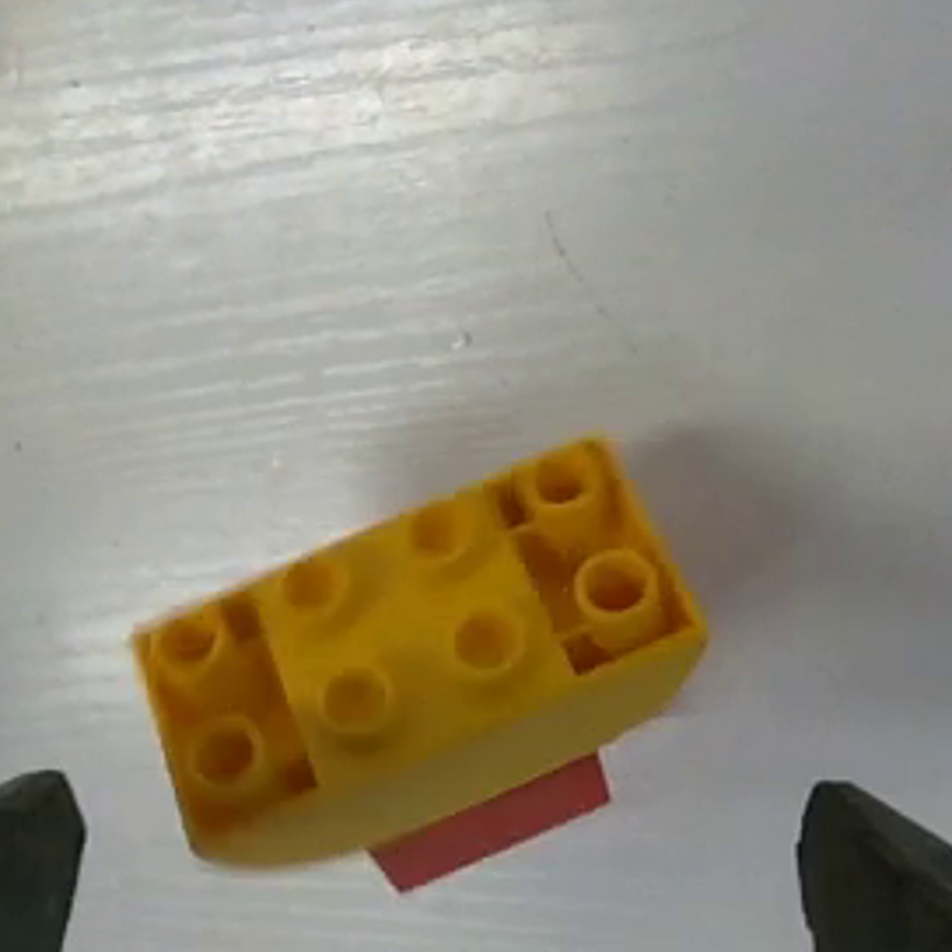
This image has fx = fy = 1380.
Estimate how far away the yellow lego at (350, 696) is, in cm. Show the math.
Real span ≈ 5.9 cm
Opposite edges: (170, 773), (670, 562)
Apparent span = √((670 - 170)² + (773 - 562)²) = 543 px
Distance = focal length × real span / apparent span = 1380 × 5.9 / 543 = 15.0 cm
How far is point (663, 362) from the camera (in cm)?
18.3
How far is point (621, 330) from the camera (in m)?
0.183
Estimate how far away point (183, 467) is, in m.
0.207
